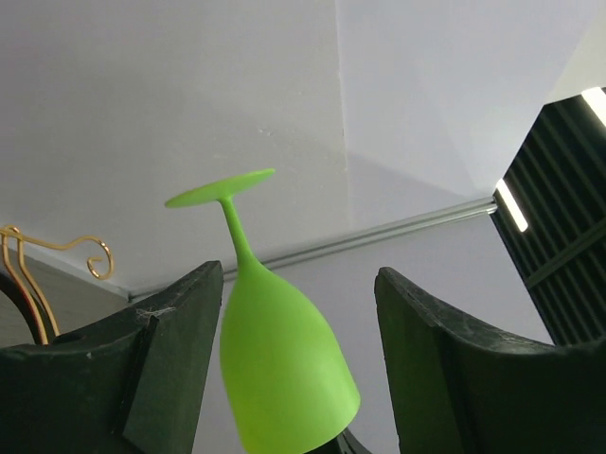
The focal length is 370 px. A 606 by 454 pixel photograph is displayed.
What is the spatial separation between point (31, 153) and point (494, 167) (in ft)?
2.717

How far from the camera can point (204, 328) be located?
12.2 cm

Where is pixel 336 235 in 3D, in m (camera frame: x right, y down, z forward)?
(0.082, 0.018, 0.912)

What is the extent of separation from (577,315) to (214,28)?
9.651 ft

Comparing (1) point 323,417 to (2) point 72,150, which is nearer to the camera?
(1) point 323,417

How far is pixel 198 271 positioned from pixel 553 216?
9.507ft

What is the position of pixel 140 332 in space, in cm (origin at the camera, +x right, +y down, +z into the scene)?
(-3.5, 2.2, 7.8)

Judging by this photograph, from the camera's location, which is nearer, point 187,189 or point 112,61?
point 112,61

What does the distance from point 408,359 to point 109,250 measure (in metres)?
0.750

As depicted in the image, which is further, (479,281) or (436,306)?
(479,281)

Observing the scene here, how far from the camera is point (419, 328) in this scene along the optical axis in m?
0.093

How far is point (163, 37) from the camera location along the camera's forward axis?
383 millimetres

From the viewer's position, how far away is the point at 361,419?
30.52 inches

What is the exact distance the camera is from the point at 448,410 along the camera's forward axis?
7.5 centimetres

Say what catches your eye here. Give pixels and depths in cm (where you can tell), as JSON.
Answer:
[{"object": "glass", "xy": [279, 370]}, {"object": "rack scroll", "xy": [60, 248], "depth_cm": 64.0}]

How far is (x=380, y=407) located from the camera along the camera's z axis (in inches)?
30.70

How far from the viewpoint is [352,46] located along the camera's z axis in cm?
44.9

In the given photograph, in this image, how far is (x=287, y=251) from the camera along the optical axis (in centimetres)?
92.6
